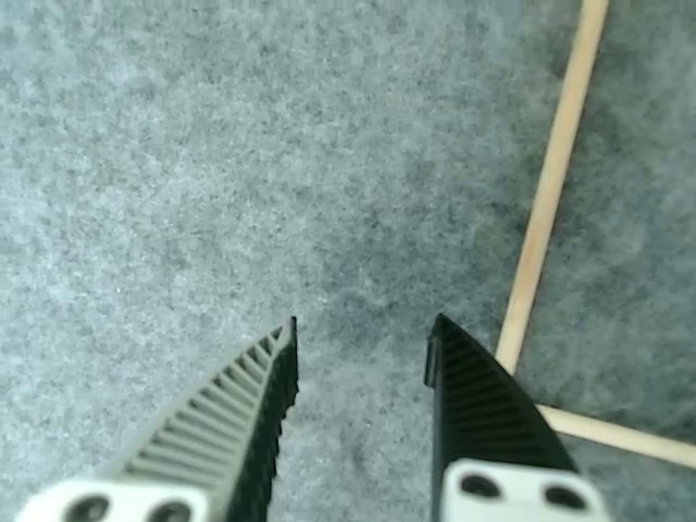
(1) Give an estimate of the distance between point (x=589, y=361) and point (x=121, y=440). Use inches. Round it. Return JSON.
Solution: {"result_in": 5}
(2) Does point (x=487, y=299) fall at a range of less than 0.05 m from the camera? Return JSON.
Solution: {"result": false}
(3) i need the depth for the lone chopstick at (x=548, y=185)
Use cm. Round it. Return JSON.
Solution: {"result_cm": 11}
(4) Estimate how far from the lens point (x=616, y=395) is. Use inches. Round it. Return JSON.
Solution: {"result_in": 5}
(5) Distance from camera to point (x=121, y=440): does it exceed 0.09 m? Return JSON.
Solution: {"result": true}
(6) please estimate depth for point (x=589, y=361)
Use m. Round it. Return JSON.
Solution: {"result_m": 0.12}
